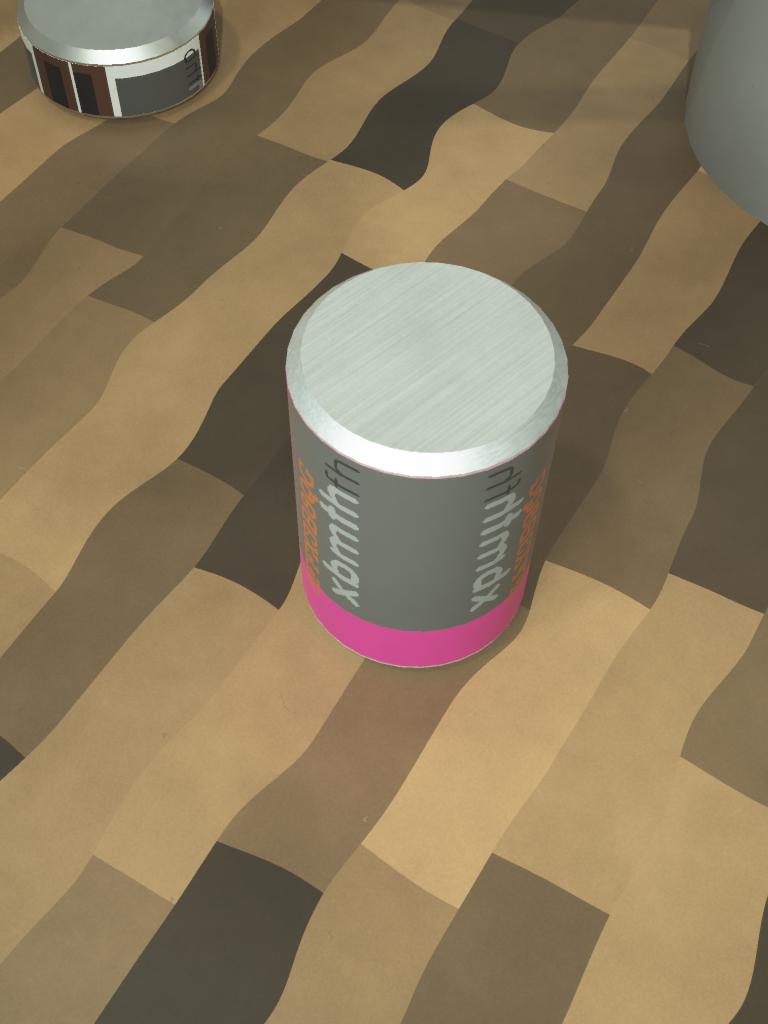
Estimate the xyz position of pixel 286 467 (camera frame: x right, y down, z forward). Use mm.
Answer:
(-34, -16, 432)

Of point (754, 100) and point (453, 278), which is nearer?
point (453, 278)

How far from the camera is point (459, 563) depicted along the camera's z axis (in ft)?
1.101

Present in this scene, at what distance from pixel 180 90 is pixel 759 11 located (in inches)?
9.52

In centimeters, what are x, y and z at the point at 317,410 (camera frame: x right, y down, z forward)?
(-1.7, -2.5, 30.7)

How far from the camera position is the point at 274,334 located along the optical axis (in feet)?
1.535

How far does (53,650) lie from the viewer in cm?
39.0

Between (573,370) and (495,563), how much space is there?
0.139m

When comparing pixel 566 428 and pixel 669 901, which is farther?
pixel 566 428

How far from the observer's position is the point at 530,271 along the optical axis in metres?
0.489

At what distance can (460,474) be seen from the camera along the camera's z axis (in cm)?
30.0

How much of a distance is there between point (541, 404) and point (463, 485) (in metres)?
0.029

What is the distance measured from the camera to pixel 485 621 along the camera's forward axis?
1.221 ft

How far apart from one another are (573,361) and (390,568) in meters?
0.161

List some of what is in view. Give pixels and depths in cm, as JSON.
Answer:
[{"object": "can", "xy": [119, 53], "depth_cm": 51.0}]

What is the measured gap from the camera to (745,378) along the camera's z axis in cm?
45.9

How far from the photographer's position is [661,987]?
0.334 m
